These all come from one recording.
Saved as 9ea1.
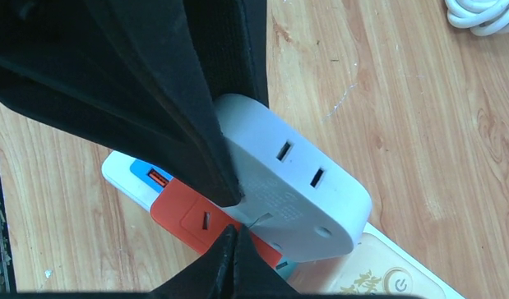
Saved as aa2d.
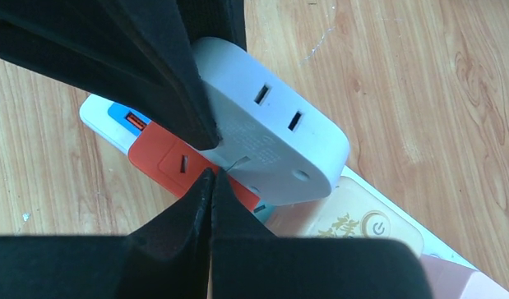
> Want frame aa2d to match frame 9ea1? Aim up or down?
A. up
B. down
A
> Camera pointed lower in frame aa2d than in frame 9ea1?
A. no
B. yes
B
